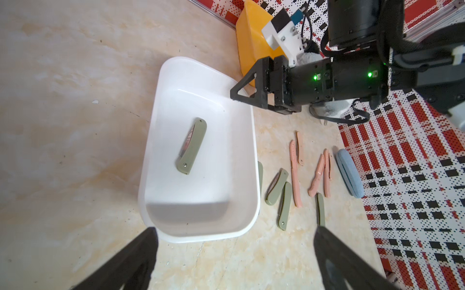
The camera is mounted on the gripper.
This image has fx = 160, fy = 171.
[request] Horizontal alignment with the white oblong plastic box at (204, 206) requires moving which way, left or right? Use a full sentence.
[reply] To bring the tool in line with the white oblong plastic box at (204, 206), nudge it left.
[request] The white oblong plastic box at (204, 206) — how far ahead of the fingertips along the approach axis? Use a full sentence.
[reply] The forward distance from the fingertips along the tool axis to the white oblong plastic box at (204, 206) is 0.130 meters.
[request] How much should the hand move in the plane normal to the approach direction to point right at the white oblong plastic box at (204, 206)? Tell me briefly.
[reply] Move the gripper 0.048 meters left and 0.115 meters down.
